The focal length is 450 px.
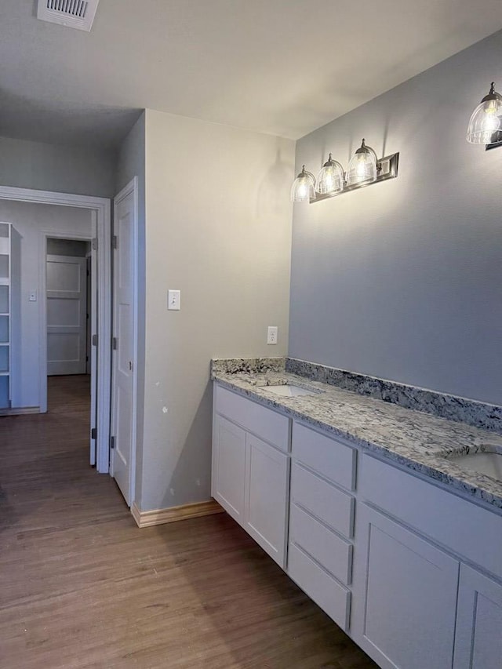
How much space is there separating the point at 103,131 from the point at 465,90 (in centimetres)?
214

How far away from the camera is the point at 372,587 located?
146cm

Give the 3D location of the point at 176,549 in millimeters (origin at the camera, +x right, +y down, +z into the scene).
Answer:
(-402, 1155, 2414)

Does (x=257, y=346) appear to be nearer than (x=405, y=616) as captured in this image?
No

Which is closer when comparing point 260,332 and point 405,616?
point 405,616

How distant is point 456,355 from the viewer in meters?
1.81

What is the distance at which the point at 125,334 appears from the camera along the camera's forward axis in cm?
299

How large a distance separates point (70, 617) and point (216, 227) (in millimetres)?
2081

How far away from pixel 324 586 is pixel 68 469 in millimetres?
2497

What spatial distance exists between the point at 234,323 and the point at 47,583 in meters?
1.66

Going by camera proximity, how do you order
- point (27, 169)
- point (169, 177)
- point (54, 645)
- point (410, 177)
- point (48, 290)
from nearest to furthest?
point (54, 645), point (410, 177), point (169, 177), point (27, 169), point (48, 290)

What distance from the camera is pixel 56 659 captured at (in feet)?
5.41

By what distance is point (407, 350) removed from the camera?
6.70 feet

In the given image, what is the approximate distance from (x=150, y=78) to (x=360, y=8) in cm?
104

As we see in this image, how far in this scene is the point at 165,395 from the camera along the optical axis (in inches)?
104

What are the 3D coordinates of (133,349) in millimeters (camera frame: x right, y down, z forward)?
(-720, 92, 2760)

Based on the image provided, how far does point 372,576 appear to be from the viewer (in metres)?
1.46

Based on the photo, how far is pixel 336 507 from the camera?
5.36 ft

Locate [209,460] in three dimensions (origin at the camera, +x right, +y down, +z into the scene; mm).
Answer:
(-262, 790, 2811)

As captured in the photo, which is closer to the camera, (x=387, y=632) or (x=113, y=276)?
(x=387, y=632)

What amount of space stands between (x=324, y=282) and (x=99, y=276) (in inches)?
69.9

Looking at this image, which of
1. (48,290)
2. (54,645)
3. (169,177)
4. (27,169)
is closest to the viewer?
(54,645)

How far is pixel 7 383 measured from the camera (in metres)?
5.12
